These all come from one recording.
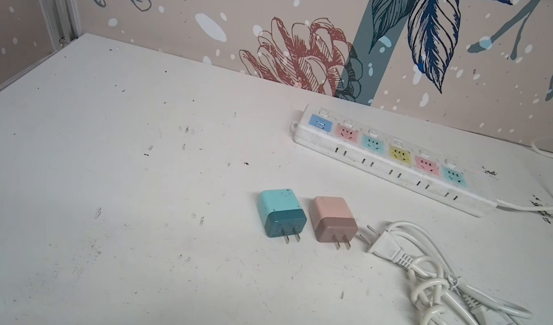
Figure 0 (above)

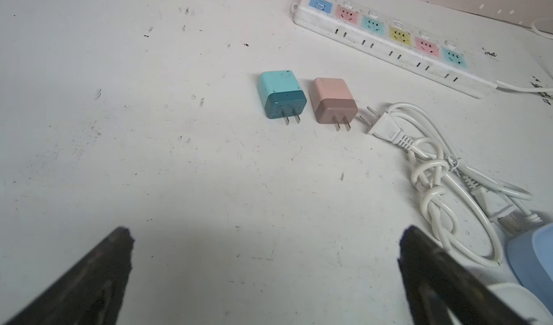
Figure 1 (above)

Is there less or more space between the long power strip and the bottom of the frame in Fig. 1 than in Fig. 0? More.
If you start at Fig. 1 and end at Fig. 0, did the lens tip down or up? Up.
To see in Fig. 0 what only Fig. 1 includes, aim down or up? Down.
